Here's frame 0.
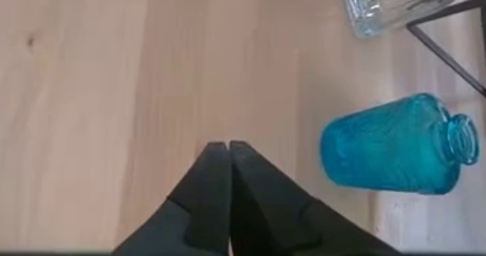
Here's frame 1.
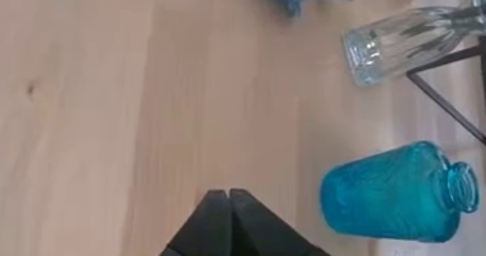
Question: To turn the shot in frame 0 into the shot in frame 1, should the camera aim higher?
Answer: Yes.

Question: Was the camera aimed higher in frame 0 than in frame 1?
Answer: No.

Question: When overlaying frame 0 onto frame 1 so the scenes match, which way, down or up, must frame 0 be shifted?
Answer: Down.

